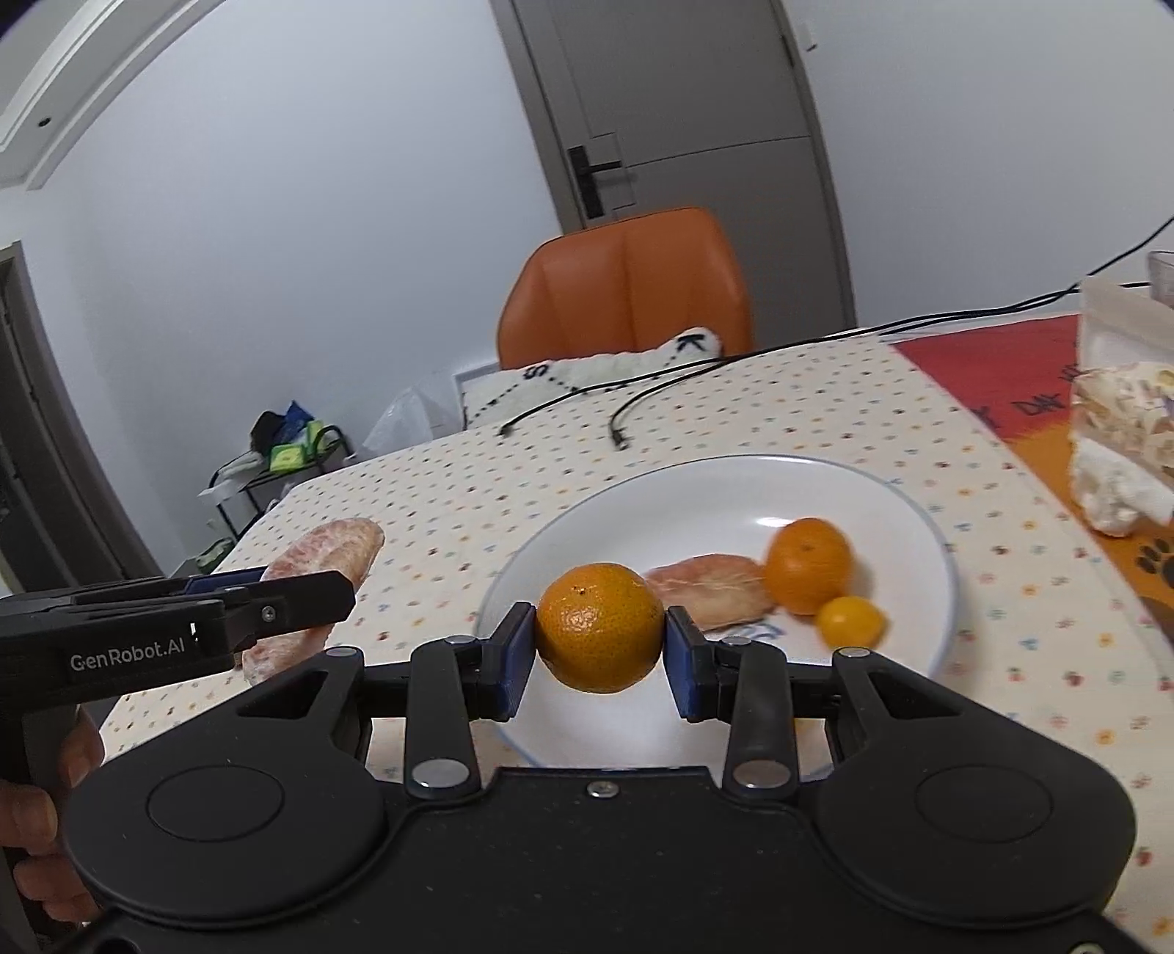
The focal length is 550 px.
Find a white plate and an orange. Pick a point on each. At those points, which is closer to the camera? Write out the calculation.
White plate: pixel (719, 505), depth ≈ 29.8 cm
Orange: pixel (601, 621), depth ≈ 12.9 cm
Comparison: 12.9 < 29.8
Closer to the camera: orange
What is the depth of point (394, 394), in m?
1.864
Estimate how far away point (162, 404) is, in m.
1.857
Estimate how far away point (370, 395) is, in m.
1.865
